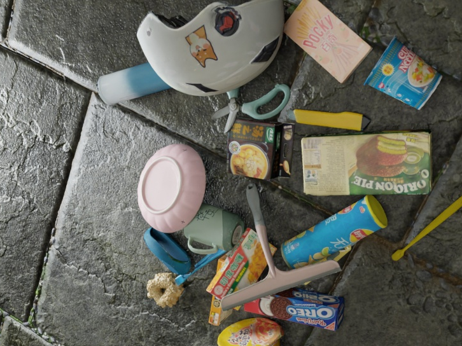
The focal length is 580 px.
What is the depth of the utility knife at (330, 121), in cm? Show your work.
Edges: (282, 113), (369, 123)
Actual size across the line of sight ≈ 16.8 cm
Size in the image = √((369 − 282)² + (123 − 113)²) = 88 px
Depth = focal length × actual size / size in the image = 580 × 16.8 / 88 = 110.7 cm
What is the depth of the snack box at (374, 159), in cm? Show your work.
Edges: (302, 164), (431, 163)
Actual size across the line of sight ≈ 24.4 cm
Size in the image = √((431 − 302)² + (164 − 163)²) = 129 px
Depth = focal length × actual size / size in the image = 580 × 24.4 / 129 = 109.7 cm
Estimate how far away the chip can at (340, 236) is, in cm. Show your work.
Edges: (287, 265), (384, 210)
Actual size across the line of sight ≈ 22.1 cm
Size in the image = √((384 − 287)² + (265 − 210)²) = 112 px
Depth = focal length × actual size / size in the image = 580 × 22.1 / 112 = 114.4 cm
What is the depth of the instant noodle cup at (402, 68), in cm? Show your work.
Edges: (379, 58), (432, 93)
Actual size across the line of sight ≈ 11.2 cm
Size in the image = √((432 − 379)² + (93 − 58)²) = 64 px
Depth = focal length × actual size / size in the image = 580 × 11.2 / 64 = 101.5 cm
